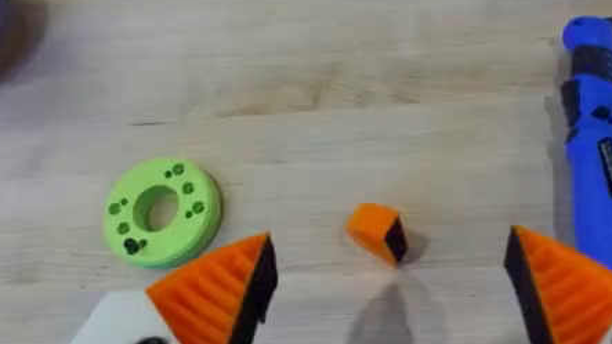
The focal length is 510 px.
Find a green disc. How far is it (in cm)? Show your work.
Position in the image: (159, 178)
Edges: (104, 212), (220, 212)
Size in the image = 220 − 104 = 116 px
Actual size ≈ 9.2 cm
Depth = focal length × actual size / size in the image = 510 × 9.2 / 116 = 40.4 cm
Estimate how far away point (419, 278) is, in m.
0.38
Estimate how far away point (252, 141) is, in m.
0.42
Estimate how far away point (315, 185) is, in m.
0.41
